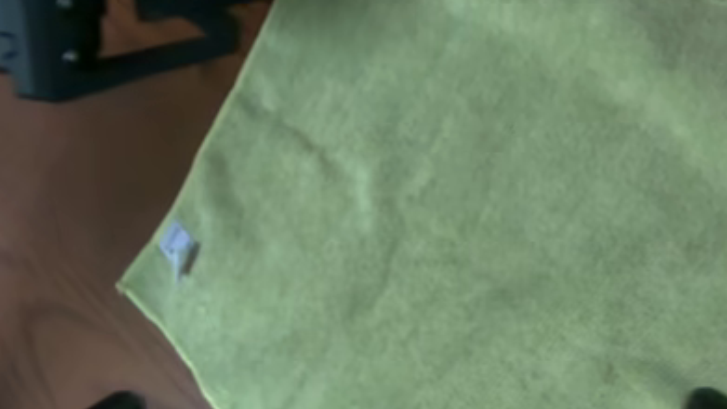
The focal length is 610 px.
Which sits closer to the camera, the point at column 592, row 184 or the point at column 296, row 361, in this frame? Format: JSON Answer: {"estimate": "point at column 592, row 184"}
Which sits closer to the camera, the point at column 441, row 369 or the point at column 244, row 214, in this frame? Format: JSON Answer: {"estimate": "point at column 441, row 369"}
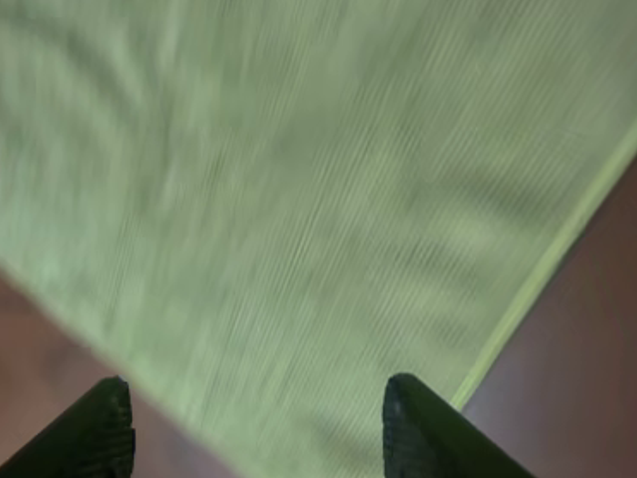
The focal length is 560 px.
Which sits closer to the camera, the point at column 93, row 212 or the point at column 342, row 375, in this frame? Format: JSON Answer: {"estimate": "point at column 342, row 375"}
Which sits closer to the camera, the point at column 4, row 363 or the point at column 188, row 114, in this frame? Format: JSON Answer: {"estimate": "point at column 188, row 114"}
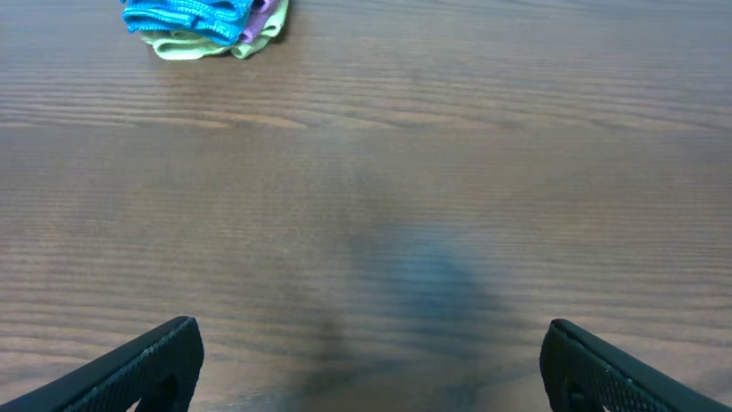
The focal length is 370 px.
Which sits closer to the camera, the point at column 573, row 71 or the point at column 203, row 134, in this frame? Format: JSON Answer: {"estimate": "point at column 203, row 134"}
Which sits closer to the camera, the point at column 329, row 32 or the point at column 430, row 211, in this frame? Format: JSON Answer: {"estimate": "point at column 430, row 211"}
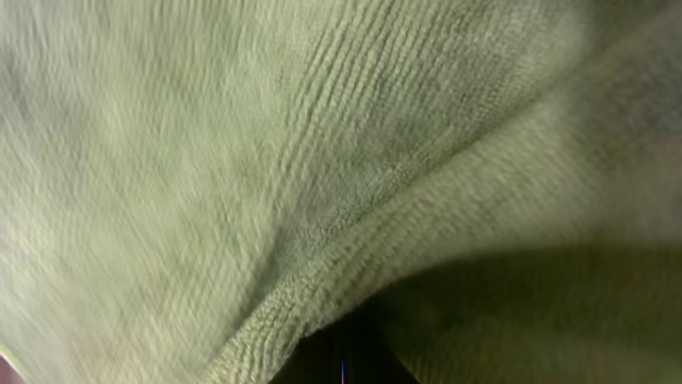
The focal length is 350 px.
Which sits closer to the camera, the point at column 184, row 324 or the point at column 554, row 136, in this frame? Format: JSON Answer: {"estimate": "point at column 554, row 136"}
